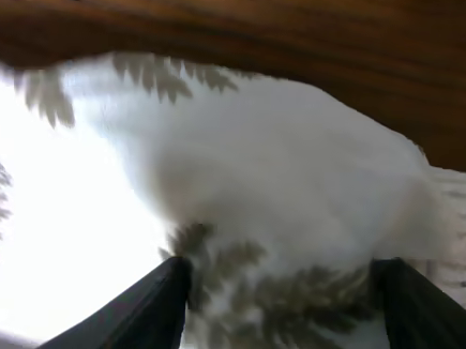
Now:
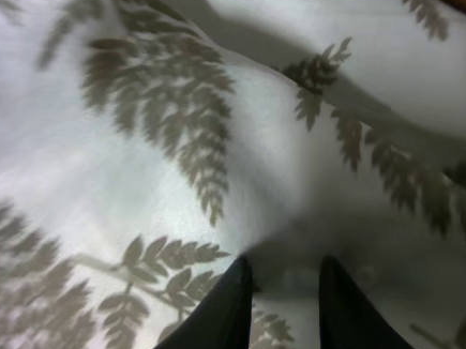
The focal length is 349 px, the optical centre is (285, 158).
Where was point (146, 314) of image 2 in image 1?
out of view
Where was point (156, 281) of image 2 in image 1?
out of view
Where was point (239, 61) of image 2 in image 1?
out of view
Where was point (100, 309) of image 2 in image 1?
out of view
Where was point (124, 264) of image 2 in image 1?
out of view
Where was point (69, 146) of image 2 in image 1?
out of view
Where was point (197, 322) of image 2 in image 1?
on the gripper
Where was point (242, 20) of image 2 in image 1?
out of view
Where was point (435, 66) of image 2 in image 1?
out of view
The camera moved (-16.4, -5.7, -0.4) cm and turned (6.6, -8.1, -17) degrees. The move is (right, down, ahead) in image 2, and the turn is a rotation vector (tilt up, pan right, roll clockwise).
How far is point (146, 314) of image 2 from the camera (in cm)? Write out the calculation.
Match in image 1: out of view, so can't triangulate
Estimated depth ≈ 9.7 cm
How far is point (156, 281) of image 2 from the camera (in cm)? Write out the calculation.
Match in image 1: out of view, so can't triangulate
Estimated depth ≈ 9.7 cm
